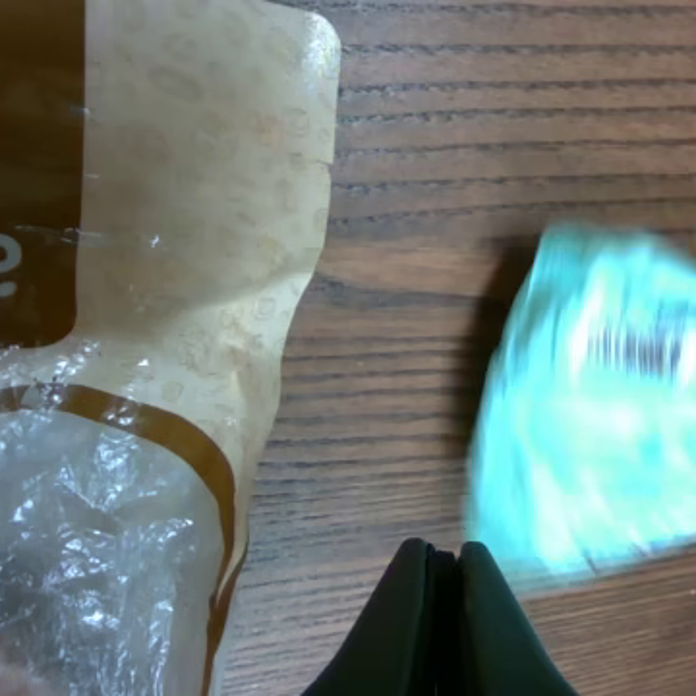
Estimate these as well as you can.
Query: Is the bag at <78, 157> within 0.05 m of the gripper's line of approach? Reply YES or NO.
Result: NO
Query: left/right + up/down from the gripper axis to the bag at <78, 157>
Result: It's 0.058 m left and 0.056 m up.
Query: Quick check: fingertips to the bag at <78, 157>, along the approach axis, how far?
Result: Still 0.033 m.
